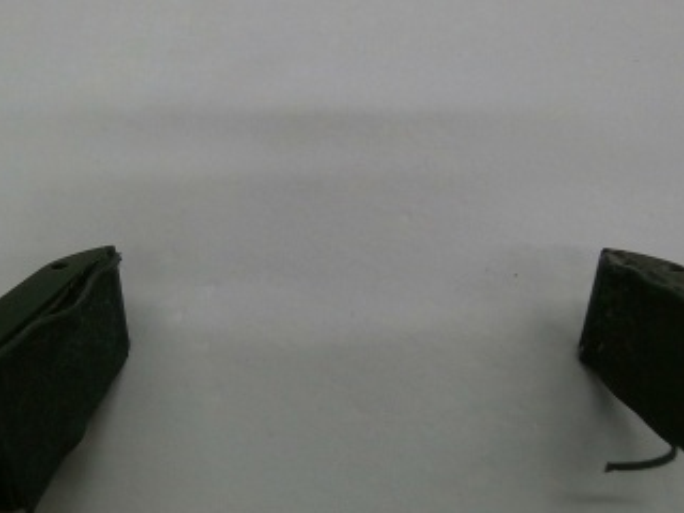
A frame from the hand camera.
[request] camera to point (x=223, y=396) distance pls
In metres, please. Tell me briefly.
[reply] The camera sees point (x=223, y=396) at a depth of 0.119 metres.
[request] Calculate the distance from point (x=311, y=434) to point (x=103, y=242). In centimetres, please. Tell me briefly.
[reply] Between point (x=311, y=434) and point (x=103, y=242), the distance is 8.4 centimetres.
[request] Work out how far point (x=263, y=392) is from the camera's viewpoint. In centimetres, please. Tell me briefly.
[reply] Point (x=263, y=392) lies at roughly 12.1 centimetres from the camera.
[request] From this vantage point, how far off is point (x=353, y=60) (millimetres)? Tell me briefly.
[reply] Point (x=353, y=60) sits 174 millimetres from the camera.
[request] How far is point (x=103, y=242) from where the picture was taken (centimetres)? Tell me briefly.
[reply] Along the camera's viewing axis, point (x=103, y=242) is 13.6 centimetres out.
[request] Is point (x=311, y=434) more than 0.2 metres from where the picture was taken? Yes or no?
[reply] No.
